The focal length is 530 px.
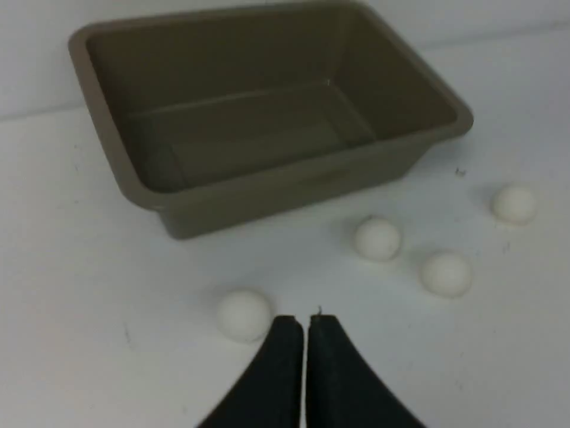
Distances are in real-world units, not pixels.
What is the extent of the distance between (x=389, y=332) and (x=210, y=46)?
0.315m

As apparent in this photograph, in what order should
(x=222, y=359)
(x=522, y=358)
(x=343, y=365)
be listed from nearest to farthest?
(x=343, y=365)
(x=222, y=359)
(x=522, y=358)

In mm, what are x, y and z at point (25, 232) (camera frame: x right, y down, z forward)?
(-213, 15, 445)

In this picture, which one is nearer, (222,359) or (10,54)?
(222,359)

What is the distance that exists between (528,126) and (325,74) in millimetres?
297

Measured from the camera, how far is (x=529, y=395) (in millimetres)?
425

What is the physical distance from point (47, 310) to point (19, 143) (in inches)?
7.56

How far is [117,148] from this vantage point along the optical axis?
0.409m

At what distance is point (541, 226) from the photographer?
0.574 m

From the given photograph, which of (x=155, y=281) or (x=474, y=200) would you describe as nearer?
(x=155, y=281)

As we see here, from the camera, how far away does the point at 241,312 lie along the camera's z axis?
40.0cm

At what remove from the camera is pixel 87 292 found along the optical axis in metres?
0.416

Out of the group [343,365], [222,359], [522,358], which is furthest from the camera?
[522,358]

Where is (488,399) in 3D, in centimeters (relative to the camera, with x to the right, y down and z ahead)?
(15.9, 14.5, 41.6)

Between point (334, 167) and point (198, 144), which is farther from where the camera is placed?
point (198, 144)

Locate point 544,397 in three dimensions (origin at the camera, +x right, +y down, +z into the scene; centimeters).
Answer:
(20.8, 14.7, 42.6)

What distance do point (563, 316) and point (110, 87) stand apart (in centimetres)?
46.8

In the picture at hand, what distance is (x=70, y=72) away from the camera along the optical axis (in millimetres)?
516

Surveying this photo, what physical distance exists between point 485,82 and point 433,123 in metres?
0.305

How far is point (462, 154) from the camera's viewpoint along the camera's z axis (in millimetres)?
635

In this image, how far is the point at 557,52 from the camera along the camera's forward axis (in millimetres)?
804

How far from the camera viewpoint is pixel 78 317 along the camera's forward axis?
40.1cm

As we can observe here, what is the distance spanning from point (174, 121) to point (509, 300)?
1.217 feet
